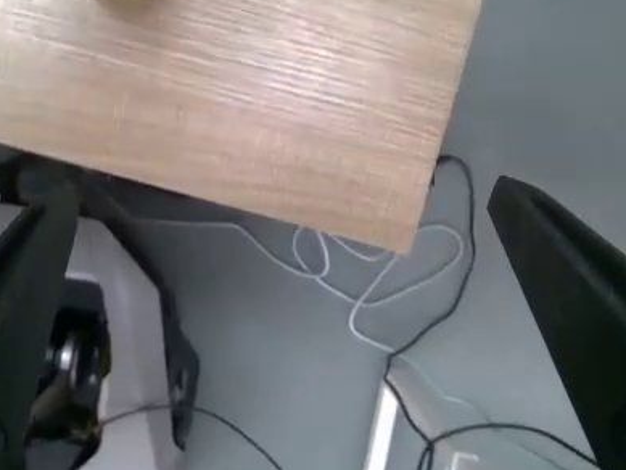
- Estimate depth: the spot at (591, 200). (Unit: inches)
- Roughly 44.8 inches.
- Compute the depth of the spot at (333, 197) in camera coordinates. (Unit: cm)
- The camera is 32.0 centimeters from the spot at (333, 197).
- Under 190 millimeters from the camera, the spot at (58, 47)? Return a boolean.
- False
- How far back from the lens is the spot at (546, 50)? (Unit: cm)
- It's 111.8 centimeters away.
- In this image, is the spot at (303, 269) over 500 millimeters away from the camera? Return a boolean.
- True
